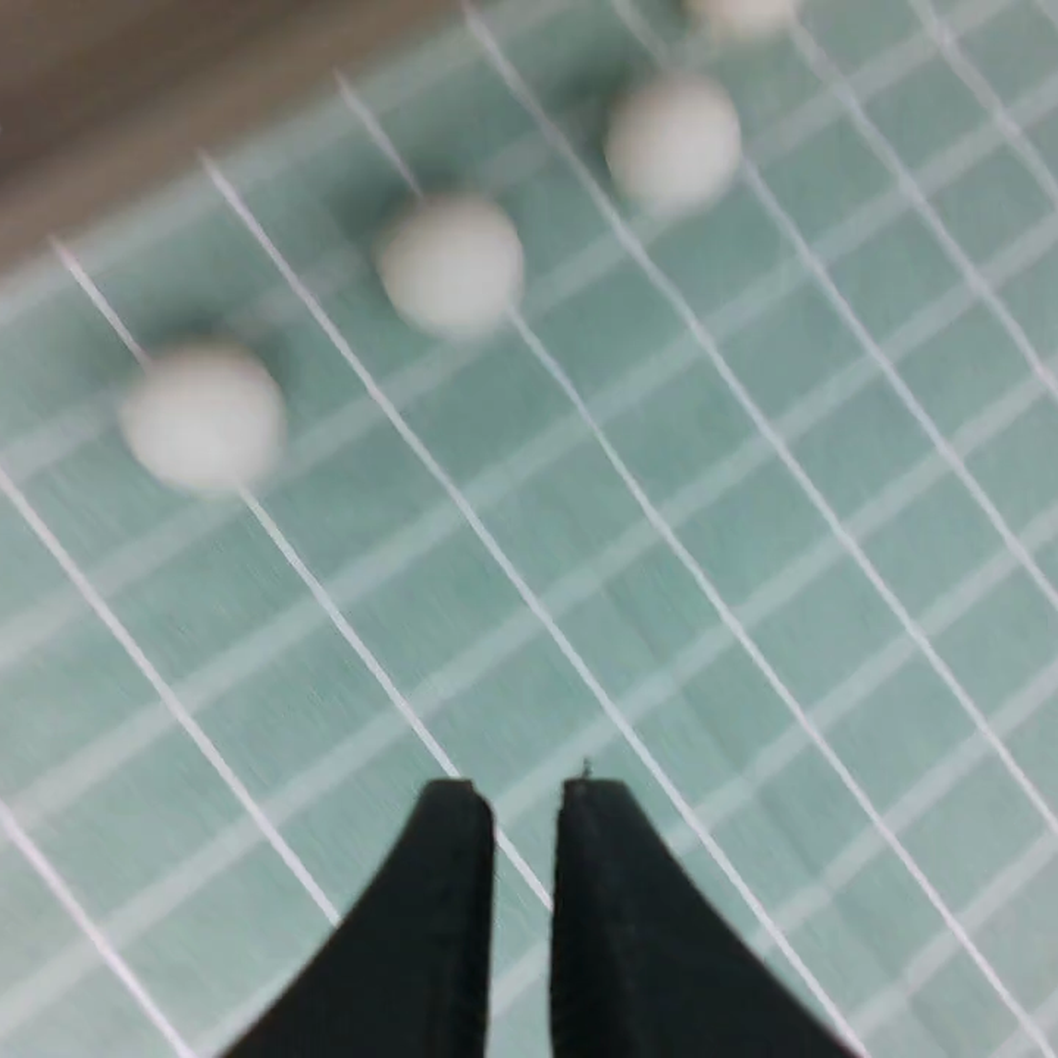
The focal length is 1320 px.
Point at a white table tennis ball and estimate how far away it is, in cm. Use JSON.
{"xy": [451, 259], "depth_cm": 36.8}
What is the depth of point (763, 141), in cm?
44.9
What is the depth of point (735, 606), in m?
0.406
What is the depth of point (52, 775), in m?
0.339
